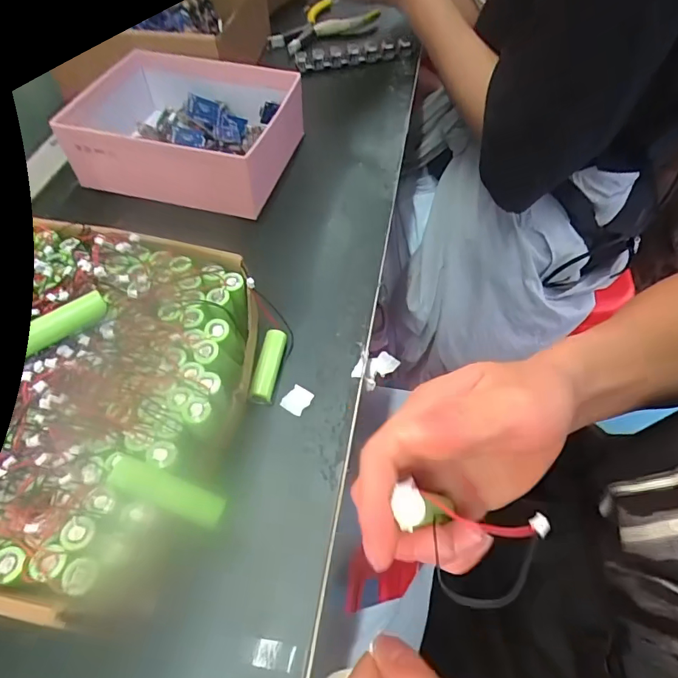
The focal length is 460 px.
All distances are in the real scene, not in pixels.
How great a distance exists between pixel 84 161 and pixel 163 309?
194mm

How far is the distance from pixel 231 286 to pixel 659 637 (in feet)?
0.936

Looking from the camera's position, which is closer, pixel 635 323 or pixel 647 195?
pixel 635 323

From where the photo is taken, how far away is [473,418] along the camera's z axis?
18.3 centimetres

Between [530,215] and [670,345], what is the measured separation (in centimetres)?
31.2

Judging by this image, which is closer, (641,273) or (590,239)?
(590,239)

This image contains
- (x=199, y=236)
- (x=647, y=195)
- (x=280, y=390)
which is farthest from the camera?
(x=647, y=195)

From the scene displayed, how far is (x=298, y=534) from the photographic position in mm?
237

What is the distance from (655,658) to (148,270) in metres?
0.339

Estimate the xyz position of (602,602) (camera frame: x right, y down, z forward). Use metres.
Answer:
(0.159, 0.159, 0.277)

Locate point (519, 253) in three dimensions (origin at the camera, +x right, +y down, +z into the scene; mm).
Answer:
(226, -108, 574)

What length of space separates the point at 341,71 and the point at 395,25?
0.367 ft

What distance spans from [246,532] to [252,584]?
24 millimetres

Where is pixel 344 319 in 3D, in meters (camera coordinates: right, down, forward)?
(0.004, -0.014, 0.323)

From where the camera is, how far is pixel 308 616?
22.3cm

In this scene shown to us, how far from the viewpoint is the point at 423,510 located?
0.178 meters

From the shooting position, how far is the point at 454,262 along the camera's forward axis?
2.027 ft

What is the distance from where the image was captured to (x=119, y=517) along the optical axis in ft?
0.652

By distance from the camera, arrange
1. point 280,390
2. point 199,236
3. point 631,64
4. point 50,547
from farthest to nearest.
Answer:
point 199,236, point 631,64, point 280,390, point 50,547

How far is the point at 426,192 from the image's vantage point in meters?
0.649

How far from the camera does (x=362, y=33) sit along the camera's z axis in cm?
55.8

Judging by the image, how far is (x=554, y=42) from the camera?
0.431 meters

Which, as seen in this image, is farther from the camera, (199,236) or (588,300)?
(588,300)
